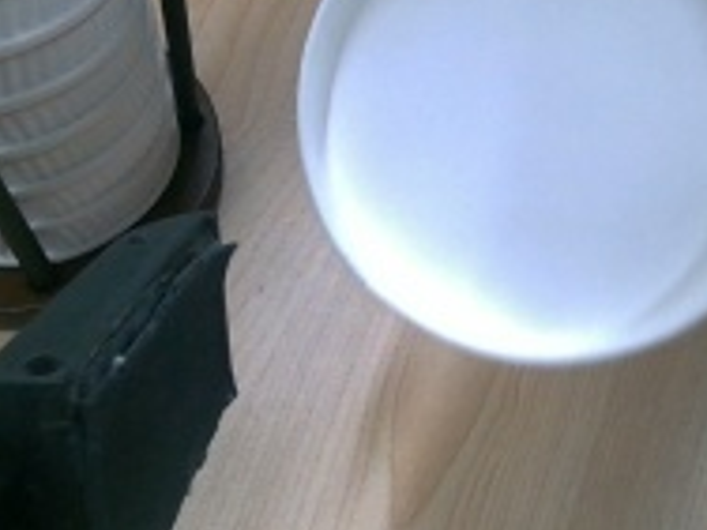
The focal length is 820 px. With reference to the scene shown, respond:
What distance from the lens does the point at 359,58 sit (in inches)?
4.75

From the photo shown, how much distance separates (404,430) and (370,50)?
125 millimetres

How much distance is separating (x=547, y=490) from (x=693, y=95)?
0.430 feet

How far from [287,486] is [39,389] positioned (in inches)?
5.94

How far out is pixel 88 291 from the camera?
0.083m

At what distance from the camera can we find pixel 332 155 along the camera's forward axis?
124mm

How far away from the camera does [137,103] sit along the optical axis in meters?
0.207

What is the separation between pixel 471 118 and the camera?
118mm

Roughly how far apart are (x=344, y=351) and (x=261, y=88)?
0.101 m

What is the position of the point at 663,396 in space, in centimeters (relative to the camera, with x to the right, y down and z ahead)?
(8.8, 3.7, 22.6)

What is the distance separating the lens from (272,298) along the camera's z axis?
23.8cm

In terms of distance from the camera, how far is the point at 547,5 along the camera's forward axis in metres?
0.112

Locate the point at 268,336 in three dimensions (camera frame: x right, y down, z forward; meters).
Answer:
(-0.023, 0.020, 0.232)

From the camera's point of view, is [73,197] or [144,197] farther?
[144,197]

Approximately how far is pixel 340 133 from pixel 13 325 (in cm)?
14.2

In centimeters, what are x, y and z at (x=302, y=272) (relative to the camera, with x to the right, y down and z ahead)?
(-1.4, 0.2, 24.3)

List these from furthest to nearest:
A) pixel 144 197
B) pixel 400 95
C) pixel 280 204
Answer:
1. pixel 280 204
2. pixel 144 197
3. pixel 400 95

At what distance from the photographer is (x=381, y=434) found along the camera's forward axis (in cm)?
21.9

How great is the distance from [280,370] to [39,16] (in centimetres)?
10.8

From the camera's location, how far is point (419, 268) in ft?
0.405

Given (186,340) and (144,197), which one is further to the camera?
(144,197)

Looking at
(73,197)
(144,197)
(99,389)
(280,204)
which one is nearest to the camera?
(99,389)

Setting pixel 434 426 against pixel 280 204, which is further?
pixel 280 204
